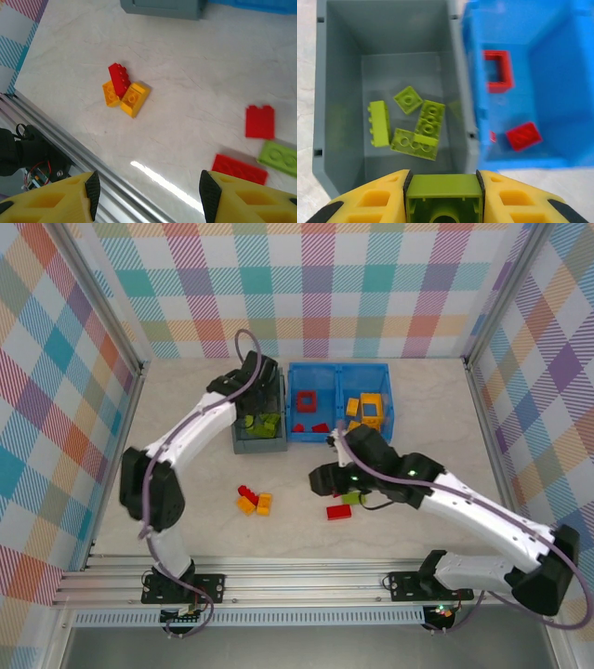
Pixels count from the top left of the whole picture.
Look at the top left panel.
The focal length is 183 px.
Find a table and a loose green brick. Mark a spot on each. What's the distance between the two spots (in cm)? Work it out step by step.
Table: pixel (185, 69), depth ~ 31.3 cm
Loose green brick: pixel (279, 158), depth ~ 22.6 cm
Gap in the image plane ~ 16.4 cm
Depth gap = 31.3 - 22.6 = 8.7 cm
Straight-line distance = sqrt(gap in the image plane**2 + depth gap**2) = sqrt(16.4**2 + 8.7**2) = 18.6 cm
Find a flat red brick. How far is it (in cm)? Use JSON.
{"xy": [239, 169], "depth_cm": 23.6}
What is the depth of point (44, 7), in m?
0.604
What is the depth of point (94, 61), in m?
0.419
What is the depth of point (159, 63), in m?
0.339
